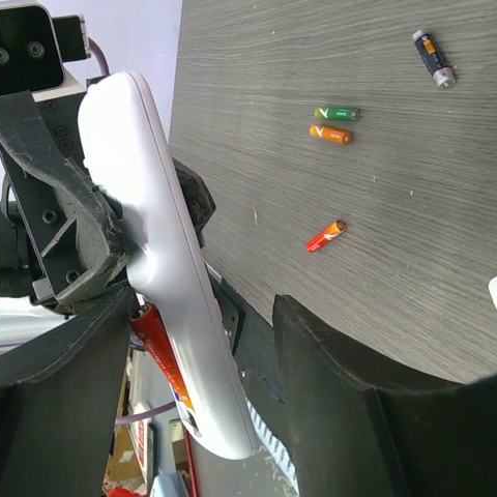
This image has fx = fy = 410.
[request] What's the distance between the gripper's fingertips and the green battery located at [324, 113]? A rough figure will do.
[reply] It's 238 millimeters.
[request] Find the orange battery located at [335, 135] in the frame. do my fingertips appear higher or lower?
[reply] In the frame, the fingertips appear lower than the orange battery located at [335, 135].
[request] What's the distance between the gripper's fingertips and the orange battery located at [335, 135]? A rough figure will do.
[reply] It's 222 millimeters.
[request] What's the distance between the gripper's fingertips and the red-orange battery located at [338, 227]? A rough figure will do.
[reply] It's 202 millimeters.
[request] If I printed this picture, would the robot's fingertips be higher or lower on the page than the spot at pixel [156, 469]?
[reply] In the picture, the robot's fingertips appear higher than the spot at pixel [156, 469].
